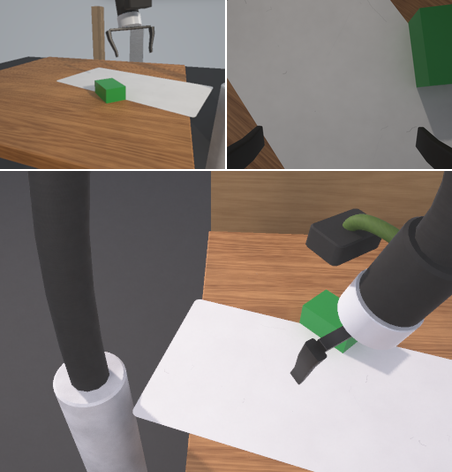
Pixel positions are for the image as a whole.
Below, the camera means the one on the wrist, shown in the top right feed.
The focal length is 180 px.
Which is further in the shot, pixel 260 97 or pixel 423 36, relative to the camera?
pixel 260 97

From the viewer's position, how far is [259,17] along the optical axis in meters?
0.230

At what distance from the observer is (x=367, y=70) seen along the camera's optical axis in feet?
0.709

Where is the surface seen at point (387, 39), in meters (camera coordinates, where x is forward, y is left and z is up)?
(0.217, -0.060, 0.056)

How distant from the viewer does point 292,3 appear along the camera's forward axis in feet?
0.748

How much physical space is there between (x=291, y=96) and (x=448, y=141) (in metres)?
0.194

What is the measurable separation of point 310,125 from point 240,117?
3.55 inches

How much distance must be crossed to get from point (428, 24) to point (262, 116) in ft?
0.713

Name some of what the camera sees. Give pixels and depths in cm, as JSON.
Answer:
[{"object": "block", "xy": [432, 45], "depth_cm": 17.8}]

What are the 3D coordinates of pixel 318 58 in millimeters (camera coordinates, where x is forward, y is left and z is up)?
(221, 26, 32)

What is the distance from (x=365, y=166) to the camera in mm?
209

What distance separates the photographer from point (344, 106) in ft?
0.705

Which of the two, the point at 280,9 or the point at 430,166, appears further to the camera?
the point at 280,9

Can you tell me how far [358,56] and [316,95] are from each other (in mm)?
71

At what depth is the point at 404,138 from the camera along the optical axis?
20.8 centimetres

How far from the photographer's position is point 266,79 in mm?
223

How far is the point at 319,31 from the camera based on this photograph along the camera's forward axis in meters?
0.223

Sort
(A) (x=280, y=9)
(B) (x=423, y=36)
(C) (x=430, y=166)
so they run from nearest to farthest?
1. (B) (x=423, y=36)
2. (C) (x=430, y=166)
3. (A) (x=280, y=9)
